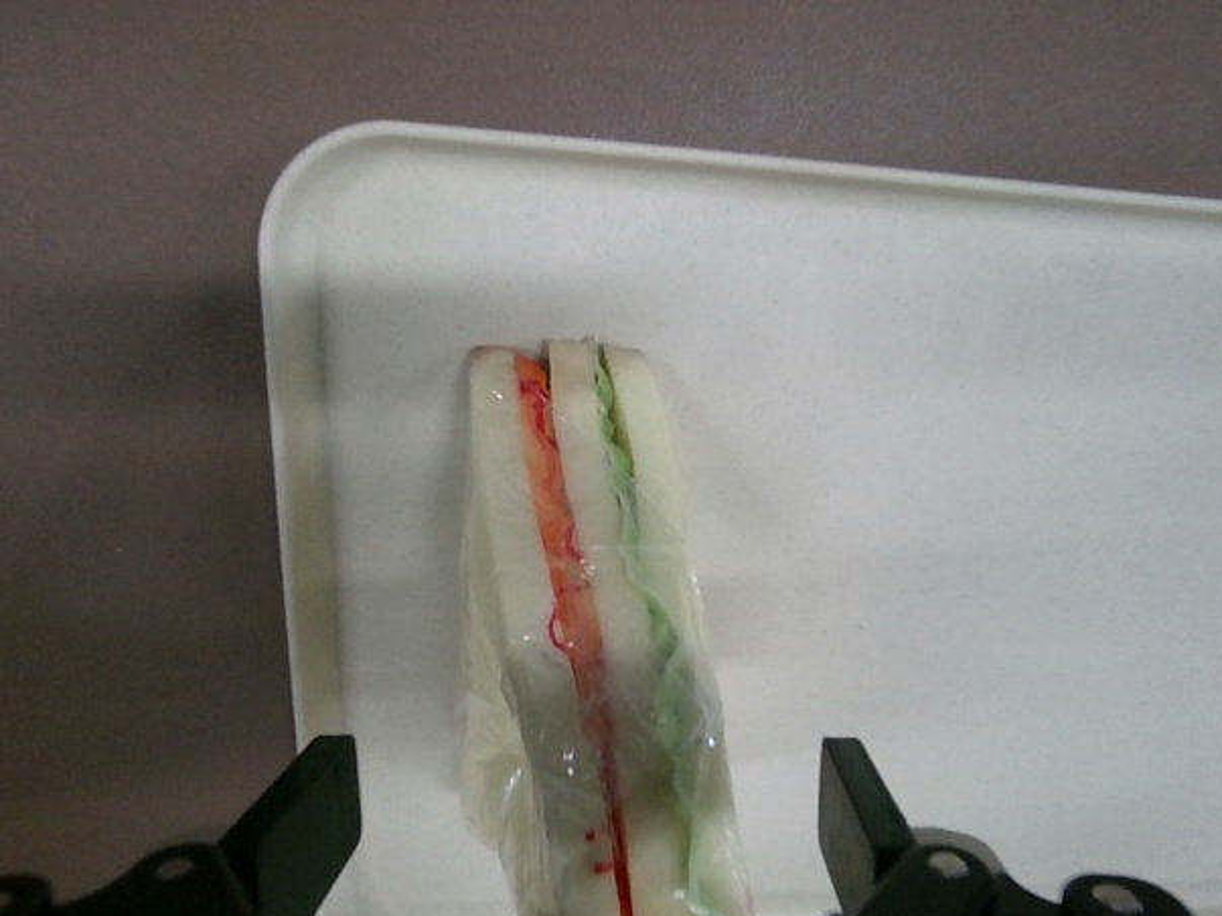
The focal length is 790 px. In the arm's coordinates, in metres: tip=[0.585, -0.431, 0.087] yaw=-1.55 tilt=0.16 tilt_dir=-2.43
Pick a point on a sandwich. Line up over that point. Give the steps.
Sandwich: at (588, 669)
Going straight down, the gripper lands at: (595, 748)
Offset right in the image ≈ -0.002 m
Offset up in the image ≈ 0.021 m
Image right, in the arm's axes = (cos(yaw), sin(yaw)) = (cos(-1.55), sin(-1.55)) = (0.021, -1.000)
Image up, in the arm's axes = (-sin(yaw), cos(yaw)) = (1.000, 0.021)
Move = offset right * image right + offset up * image up = -0.002 * (0.021, -1.000) + 0.021 * (1.000, 0.021) = (0.021, 0.002) m
Goal = tip + move = (0.585, -0.431) + (0.021, 0.002) = (0.606, -0.429) m
Distance to move = sqrt(0.021^2 + 0.002^2) = 0.021 m
Lined up before moving (within 0.02 m)? 0.021 >= 0.02, so no
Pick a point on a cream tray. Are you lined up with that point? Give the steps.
Cream tray: at (973, 408)
Going straight down, the gripper lands at: (595, 748)
Offset right in the image ≈ 0.120 m
Offset up in the image ≈ 0.054 m
Image right, in the arm's axes = (cos(yaw), sin(yaw)) = (cos(-1.55), sin(-1.55)) = (0.021, -1.000)
Image up, in the arm's axes = (-sin(yaw), cos(yaw)) = (1.000, 0.021)
Move = offset right * image right + offset up * image up = 0.120 * (0.021, -1.000) + 0.054 * (1.000, 0.021) = (0.057, -0.119) m
Goal = tip + move = (0.585, -0.431) + (0.057, -0.119) = (0.642, -0.550) m
Distance to move = sqrt(0.057^2 + (-0.119)^2) = 0.132 m
Lined up (within 0.02 m)? 0.132 >= 0.02, so no
